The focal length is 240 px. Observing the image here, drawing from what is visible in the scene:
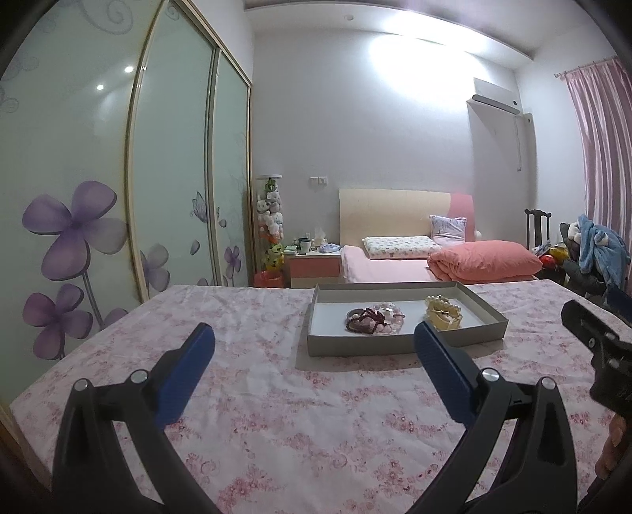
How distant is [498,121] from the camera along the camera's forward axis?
79.57 inches

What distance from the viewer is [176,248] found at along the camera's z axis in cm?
117.1

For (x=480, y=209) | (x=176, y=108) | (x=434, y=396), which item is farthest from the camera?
(x=480, y=209)

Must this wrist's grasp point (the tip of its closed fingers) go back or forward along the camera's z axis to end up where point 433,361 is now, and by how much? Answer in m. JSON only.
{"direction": "back", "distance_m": 0.044}

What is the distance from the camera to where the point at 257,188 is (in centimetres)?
229.3

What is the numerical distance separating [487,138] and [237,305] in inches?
122.95

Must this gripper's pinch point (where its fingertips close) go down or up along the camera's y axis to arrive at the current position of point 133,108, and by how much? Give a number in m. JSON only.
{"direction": "up", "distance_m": 0.633}

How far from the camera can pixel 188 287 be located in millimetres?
594

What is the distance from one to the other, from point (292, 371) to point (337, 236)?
218.4 centimetres

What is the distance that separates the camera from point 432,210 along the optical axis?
2.243 metres

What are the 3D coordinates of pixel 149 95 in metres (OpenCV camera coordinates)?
(-0.784, -0.766, 0.745)

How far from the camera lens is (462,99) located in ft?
6.595

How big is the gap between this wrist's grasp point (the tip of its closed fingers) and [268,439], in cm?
15.5

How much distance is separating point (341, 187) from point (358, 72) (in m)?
1.358

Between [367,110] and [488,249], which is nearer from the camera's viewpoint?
[488,249]

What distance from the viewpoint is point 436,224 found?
2.184 meters

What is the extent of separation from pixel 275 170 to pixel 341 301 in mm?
2115

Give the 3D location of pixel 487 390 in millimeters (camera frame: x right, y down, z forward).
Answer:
(55, 42, 55)

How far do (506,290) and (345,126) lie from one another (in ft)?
7.305

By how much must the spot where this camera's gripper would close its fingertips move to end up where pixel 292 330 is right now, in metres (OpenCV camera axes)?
(-0.038, 0.087, 0.263)

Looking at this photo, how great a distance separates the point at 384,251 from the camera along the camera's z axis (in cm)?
193.2

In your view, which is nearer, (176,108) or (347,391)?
(347,391)

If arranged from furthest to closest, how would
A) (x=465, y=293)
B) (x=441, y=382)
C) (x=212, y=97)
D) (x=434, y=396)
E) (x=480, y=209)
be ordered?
(x=480, y=209), (x=212, y=97), (x=465, y=293), (x=434, y=396), (x=441, y=382)

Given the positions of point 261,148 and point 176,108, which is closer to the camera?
point 176,108

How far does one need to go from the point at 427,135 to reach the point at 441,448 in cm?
271.5

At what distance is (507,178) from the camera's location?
2176 mm

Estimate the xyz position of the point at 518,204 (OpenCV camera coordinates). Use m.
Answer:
(2.574, -0.678, 2.228)
